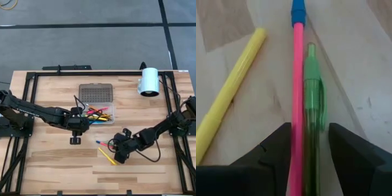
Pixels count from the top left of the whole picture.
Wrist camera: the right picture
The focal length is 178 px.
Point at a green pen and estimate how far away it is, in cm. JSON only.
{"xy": [312, 103], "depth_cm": 11.2}
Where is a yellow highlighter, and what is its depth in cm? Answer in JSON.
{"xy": [223, 103], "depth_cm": 12.7}
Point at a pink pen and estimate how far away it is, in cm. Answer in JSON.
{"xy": [296, 92], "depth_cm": 11.7}
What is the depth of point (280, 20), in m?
0.14
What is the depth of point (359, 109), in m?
0.11
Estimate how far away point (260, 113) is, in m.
0.12
